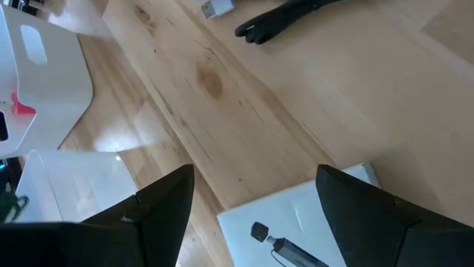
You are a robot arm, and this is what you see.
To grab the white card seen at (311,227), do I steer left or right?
Right
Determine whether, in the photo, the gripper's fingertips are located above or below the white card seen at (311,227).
Above
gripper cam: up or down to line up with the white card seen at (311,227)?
Down
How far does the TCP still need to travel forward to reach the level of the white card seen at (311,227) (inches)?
Around 1.0 inches
